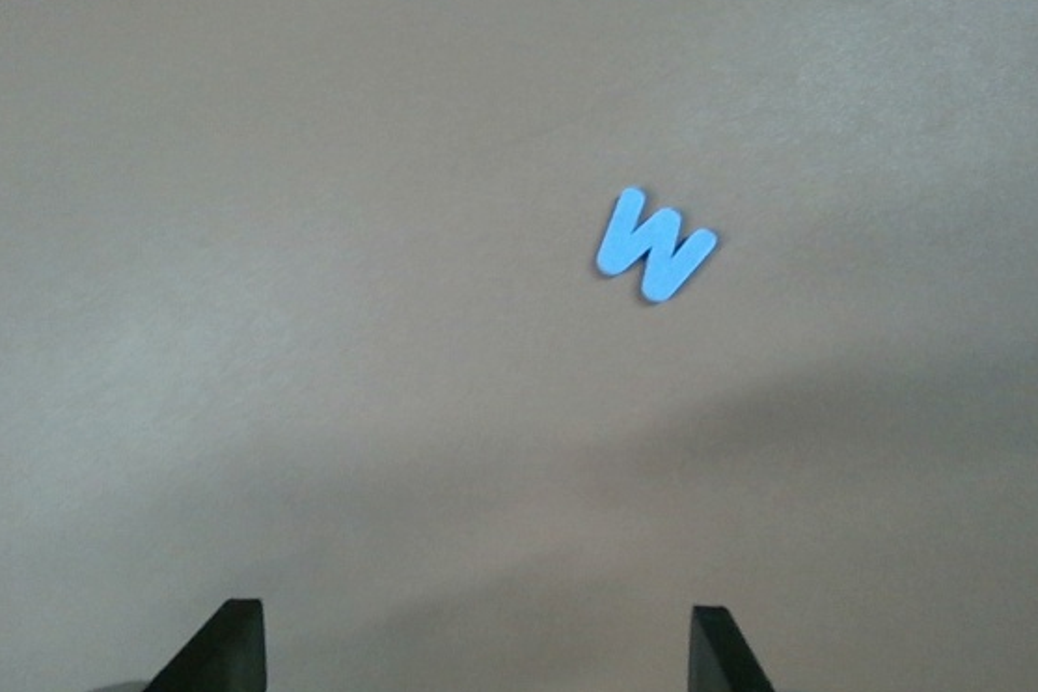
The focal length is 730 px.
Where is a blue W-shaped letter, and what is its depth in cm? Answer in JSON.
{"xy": [627, 239], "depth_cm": 26.1}
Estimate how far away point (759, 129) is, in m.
0.26
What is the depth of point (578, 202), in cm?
26.9
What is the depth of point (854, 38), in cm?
25.3
